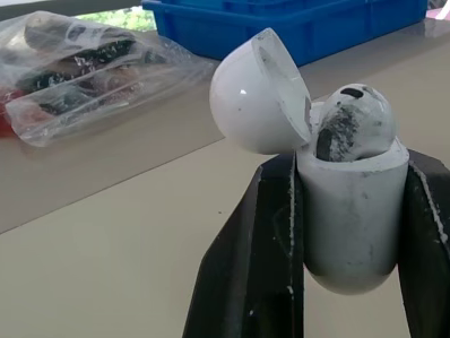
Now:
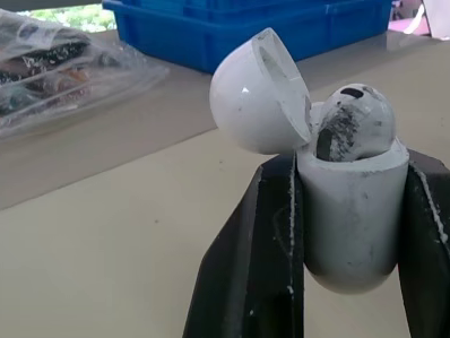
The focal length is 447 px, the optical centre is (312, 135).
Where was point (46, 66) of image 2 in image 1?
[96, 65]
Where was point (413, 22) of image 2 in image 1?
[442, 11]
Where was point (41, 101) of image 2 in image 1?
[94, 99]
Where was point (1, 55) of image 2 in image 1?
[53, 56]
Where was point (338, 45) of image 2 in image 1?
[377, 35]
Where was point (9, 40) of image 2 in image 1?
[59, 41]
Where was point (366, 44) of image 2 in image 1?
[406, 33]
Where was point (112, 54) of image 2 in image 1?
[158, 51]
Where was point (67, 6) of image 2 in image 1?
[105, 10]
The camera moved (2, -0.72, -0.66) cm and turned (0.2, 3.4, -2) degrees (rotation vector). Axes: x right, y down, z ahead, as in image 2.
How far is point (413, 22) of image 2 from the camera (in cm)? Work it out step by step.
In image 1: (442, 11)
Lens distortion: small
Corrected for the turn = (442, 11) rotated by (-0.2, -3.4, 2) degrees = (418, 19)
Shift in x = 418 - 413 = 5 px, too small to triangulate
Depth ≈ 120.3 cm
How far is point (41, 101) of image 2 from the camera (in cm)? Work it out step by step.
In image 1: (94, 99)
Lens distortion: too large to triangulate
Depth ≈ 33.3 cm
